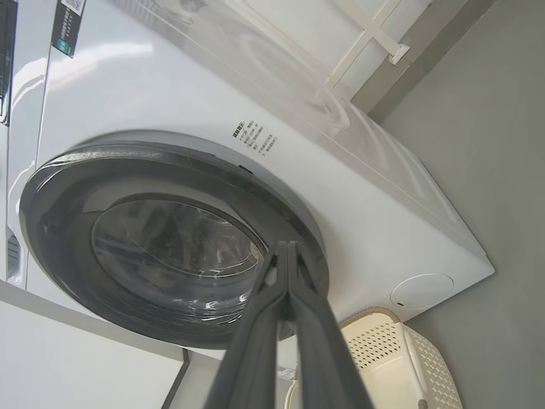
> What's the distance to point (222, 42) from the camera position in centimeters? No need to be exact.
roughly 37cm
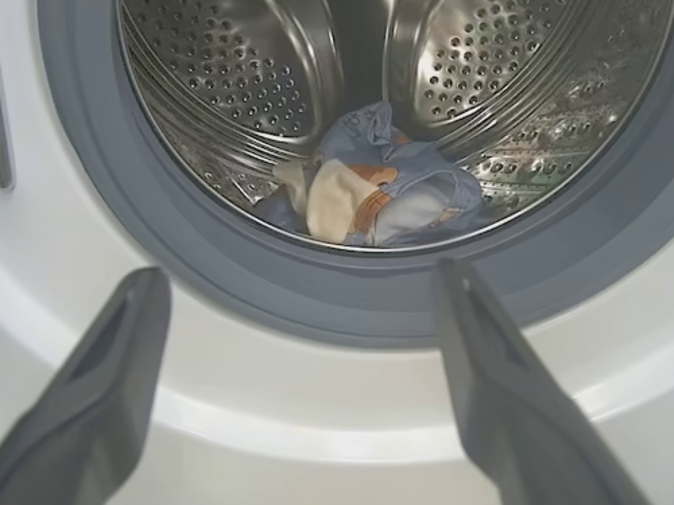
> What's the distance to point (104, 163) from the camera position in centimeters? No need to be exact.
roughly 29cm
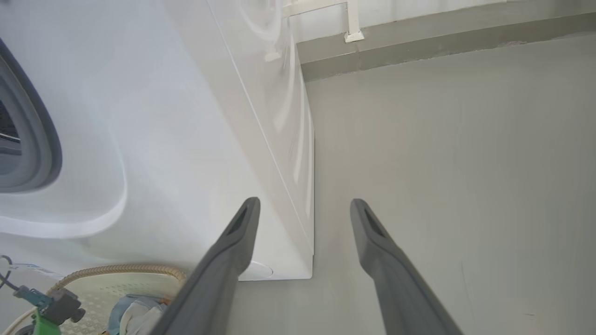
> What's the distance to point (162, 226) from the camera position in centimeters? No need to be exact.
roughly 24cm
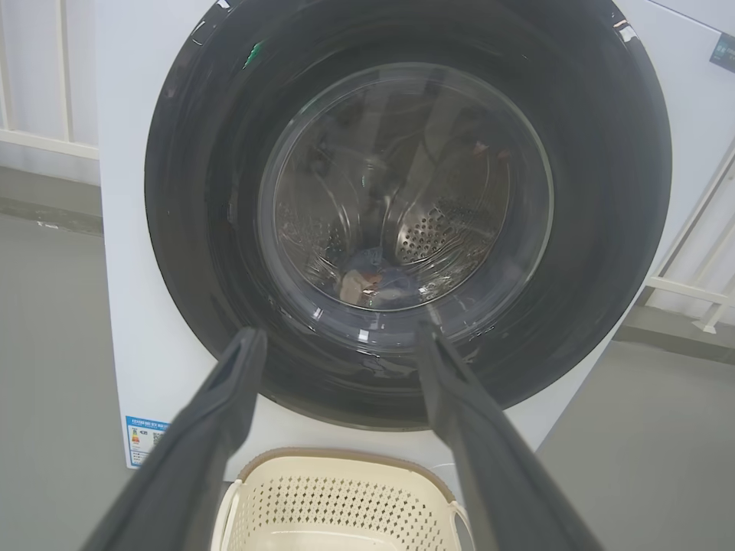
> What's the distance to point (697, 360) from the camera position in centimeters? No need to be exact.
roughly 131cm
